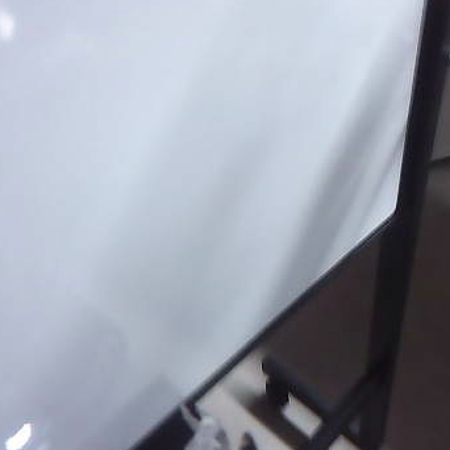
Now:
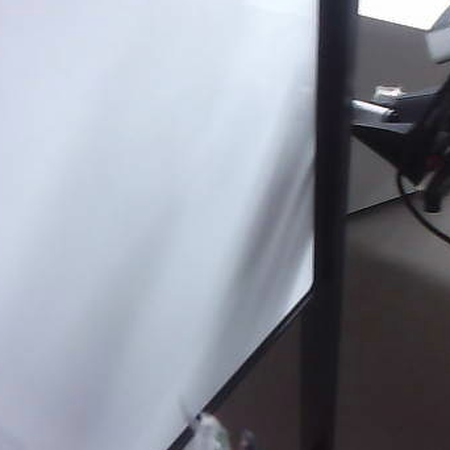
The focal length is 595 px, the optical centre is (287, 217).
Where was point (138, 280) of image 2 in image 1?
[270, 177]
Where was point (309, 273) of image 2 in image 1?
[394, 197]
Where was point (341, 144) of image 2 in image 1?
[435, 86]
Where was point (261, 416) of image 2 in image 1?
[327, 336]
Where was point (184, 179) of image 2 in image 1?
[311, 102]
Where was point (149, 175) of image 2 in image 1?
[288, 96]
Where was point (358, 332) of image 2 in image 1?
[424, 273]
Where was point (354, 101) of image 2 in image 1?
out of view
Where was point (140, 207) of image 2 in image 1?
[279, 120]
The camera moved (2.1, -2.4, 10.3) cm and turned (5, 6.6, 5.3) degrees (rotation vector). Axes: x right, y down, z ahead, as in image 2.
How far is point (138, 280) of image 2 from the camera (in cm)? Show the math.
Match in image 1: (270, 177)
Lens distortion: small
Without the rotation = (270, 177) rotated by (-5, -6.6, -5.3) degrees = (200, 234)
Parallax in x = 200 − 138 = 62 px
Pixels from centre = 200 − 287 = -87 px
Depth = (focal length × move right − pixels from centre × move ahead) / parallax = (595 × 2.1 − (-87) × 10.3) / 62 = (1249.5 − (-896.1)) / 62 = 2145.6 / 62 = 34.6 cm
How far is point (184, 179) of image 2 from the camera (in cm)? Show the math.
Match in image 1: (311, 102)
Lens distortion: small
Without the rotation = (311, 102) rotated by (-5, -6.6, -5.3) degrees = (234, 156)
Parallax in x = 234 − 184 = 50 px
Pixels from centre = 234 − 287 = -53 px
Depth = (focal length × move right − pixels from centre × move ahead) / parallax = (595 × 2.1 − (-53) × 10.3) / 50 = (1249.5 − (-545.9)) / 50 = 1795.4 / 50 = 35.9 cm
